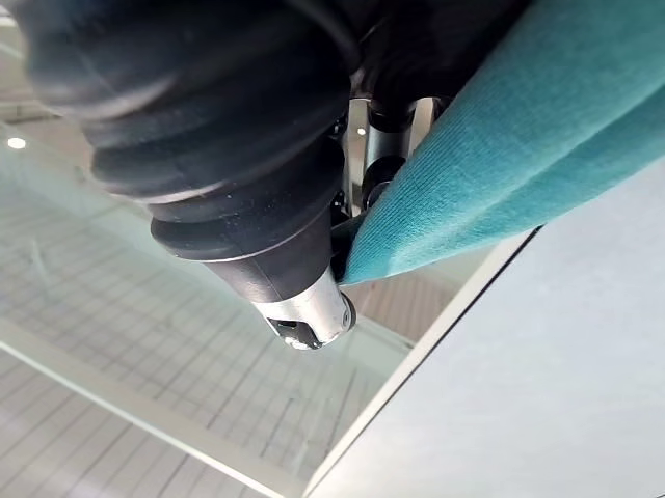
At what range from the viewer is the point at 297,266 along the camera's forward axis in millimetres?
68

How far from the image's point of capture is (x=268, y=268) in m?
0.065

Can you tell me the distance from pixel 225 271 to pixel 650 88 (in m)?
0.073

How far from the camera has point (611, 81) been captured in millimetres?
40

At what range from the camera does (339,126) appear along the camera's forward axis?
0.062 meters

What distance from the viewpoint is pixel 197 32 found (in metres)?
0.035

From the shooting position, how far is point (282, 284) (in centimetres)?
7.1

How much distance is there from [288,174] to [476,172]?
0.032 m

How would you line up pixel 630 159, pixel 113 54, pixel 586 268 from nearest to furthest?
1. pixel 113 54
2. pixel 630 159
3. pixel 586 268

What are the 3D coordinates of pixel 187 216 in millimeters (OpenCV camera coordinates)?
(-24, -8, 55)

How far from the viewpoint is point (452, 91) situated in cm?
6.7

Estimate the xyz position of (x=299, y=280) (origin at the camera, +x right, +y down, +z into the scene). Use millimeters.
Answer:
(-6, 5, 72)

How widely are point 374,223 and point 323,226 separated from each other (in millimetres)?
13

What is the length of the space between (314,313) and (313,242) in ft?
0.088

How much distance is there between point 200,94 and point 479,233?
0.062 metres

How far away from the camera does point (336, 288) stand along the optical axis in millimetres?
86

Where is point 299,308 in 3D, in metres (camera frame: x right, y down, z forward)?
(-0.006, 0.013, 0.082)

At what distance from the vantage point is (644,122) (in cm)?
4.9

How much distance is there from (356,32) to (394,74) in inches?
1.05

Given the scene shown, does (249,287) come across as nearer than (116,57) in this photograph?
No

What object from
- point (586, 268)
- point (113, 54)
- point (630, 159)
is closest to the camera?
point (113, 54)

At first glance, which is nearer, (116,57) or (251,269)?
(116,57)

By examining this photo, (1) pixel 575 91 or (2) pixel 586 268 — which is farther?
(2) pixel 586 268
